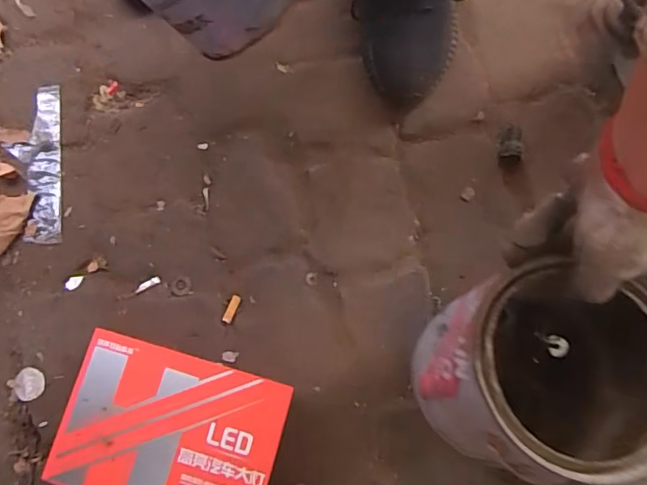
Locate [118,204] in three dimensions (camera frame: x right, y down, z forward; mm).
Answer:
(-238, -44, 620)

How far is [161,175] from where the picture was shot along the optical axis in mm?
635

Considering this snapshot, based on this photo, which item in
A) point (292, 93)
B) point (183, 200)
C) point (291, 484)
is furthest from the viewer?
point (292, 93)

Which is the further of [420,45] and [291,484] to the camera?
[420,45]

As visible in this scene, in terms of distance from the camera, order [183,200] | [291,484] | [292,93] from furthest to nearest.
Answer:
[292,93] → [183,200] → [291,484]

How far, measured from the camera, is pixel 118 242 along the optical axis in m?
0.611

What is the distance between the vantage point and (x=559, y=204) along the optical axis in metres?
0.437

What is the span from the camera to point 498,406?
1.305 feet

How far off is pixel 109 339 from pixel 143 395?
0.065m

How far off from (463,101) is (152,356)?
1.554 feet

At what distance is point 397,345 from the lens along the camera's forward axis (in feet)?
2.033

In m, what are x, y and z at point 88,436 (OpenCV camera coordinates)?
(-0.223, 0.185, 0.497)

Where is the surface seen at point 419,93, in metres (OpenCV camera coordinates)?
(0.107, -0.170, 0.661)

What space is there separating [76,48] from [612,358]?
0.673 meters

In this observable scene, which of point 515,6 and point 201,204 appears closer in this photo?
point 201,204

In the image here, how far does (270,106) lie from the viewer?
0.685 metres

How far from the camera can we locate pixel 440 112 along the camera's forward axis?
70.0 centimetres

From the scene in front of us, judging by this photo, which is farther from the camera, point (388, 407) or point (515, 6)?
point (515, 6)

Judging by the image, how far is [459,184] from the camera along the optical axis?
67.4cm

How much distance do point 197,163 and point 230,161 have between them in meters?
0.039

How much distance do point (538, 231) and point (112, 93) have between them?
50.4 centimetres

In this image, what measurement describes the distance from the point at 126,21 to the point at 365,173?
354mm

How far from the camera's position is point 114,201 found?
0.621m
